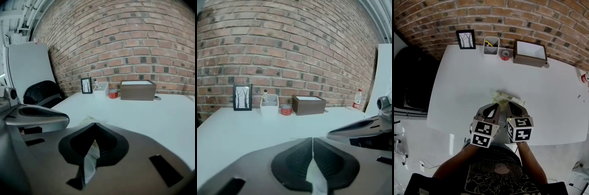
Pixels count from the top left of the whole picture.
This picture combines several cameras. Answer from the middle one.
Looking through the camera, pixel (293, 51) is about 0.422 metres away.
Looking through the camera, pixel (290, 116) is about 0.392 metres away.
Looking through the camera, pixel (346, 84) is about 0.614 metres away.
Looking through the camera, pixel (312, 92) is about 0.537 metres away.
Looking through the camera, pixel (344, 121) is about 0.366 metres away.
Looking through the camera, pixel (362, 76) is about 0.662 metres away.
